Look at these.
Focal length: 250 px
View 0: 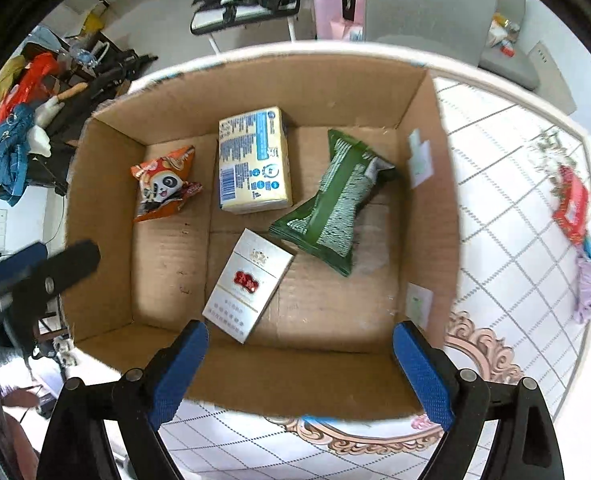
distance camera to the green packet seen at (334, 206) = 193 millimeters
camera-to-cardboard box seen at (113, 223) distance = 242 millimeters
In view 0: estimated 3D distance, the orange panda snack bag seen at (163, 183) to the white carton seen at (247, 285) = 135 millimeters
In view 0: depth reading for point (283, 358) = 216 millimeters
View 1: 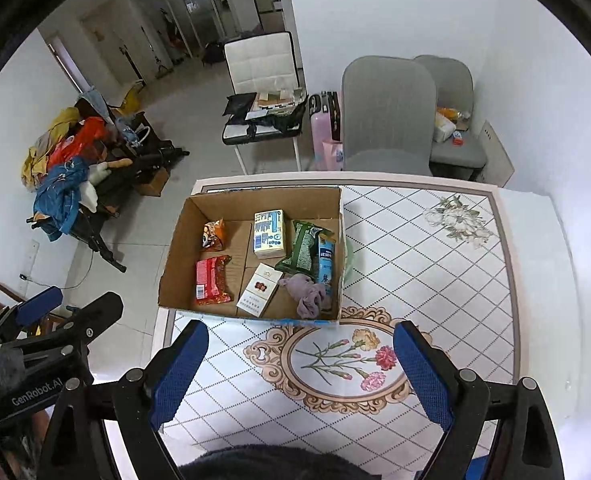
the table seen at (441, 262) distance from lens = 473 millimeters
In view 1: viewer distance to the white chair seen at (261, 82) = 1281 millimeters
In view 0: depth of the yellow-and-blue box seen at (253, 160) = 209 millimeters
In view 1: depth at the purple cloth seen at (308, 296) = 415 millimeters
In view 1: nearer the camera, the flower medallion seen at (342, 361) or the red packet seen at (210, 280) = The flower medallion
